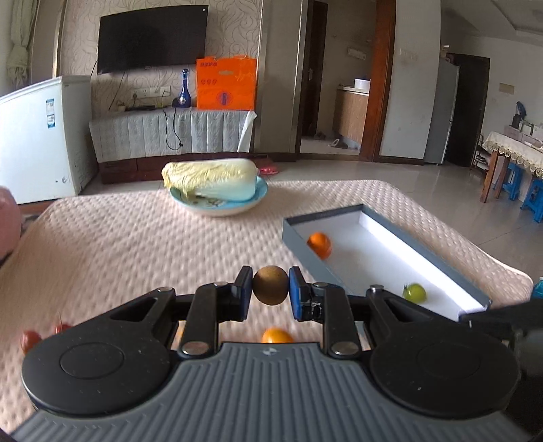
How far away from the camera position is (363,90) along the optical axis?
281.7 cm

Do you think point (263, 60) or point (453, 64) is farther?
point (453, 64)

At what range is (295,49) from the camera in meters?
1.89

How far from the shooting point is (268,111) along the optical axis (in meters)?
2.12

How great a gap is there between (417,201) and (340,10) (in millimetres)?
2982

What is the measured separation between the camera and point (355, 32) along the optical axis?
2.95 meters

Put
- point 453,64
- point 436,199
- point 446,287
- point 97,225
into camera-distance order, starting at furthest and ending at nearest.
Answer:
point 453,64 > point 436,199 > point 97,225 > point 446,287

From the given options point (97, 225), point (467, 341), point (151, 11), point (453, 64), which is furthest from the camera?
point (453, 64)

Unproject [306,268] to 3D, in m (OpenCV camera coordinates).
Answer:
(0.051, 0.078, 0.354)

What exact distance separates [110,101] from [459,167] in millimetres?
4774

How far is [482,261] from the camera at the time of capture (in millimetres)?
376

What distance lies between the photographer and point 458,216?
1.73 metres

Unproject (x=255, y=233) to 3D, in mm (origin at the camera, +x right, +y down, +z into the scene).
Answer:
(-27, 35, 434)

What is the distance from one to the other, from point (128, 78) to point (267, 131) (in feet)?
4.40

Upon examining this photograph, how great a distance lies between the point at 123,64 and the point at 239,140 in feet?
3.98

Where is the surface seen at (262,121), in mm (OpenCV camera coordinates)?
(-81, -807, 2146)

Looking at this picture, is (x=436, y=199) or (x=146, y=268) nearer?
(x=146, y=268)

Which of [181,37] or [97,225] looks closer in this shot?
[97,225]

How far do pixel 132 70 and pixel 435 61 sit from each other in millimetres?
3308

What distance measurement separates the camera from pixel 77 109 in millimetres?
1333

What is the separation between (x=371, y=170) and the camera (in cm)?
249.7

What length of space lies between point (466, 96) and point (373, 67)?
7.198 feet

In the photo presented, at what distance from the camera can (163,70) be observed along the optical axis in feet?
5.65
